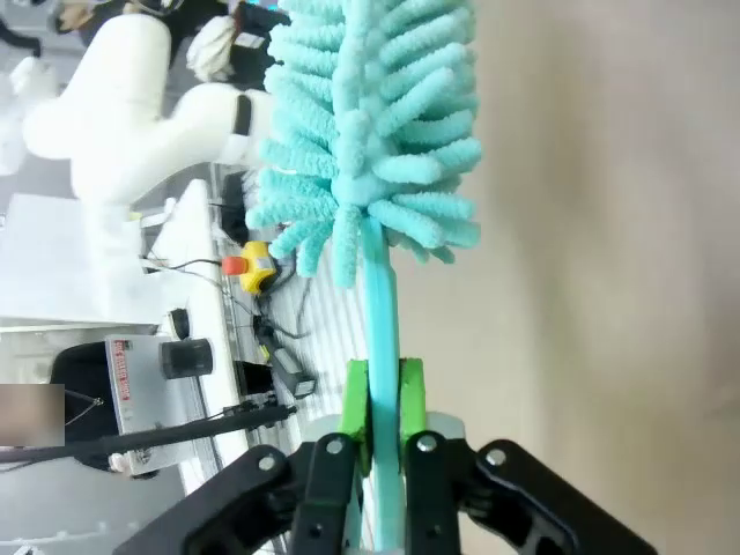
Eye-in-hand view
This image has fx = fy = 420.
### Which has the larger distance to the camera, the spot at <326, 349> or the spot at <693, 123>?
Farther: the spot at <326, 349>

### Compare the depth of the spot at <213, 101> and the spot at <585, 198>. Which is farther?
The spot at <213, 101> lies farther out.

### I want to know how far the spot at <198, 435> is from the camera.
That's 49.2 cm.

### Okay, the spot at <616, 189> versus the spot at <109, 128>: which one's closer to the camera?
The spot at <616, 189> is the nearer one.

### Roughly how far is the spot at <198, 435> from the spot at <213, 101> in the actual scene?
~43.1 cm

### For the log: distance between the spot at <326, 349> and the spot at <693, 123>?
About 61.1 cm apart.

